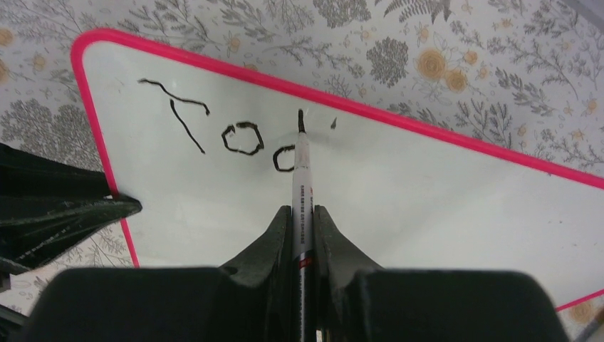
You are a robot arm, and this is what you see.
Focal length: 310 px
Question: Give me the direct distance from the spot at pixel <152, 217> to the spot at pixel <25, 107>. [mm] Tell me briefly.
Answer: Around 238 millimeters.

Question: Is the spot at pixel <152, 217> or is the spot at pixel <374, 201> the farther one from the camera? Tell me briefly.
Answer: It's the spot at pixel <152, 217>.

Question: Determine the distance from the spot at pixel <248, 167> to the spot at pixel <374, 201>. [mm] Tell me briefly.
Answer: Estimated: 87 millimeters.

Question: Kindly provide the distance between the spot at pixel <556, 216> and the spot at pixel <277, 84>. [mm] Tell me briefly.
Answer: Roughly 196 millimeters.

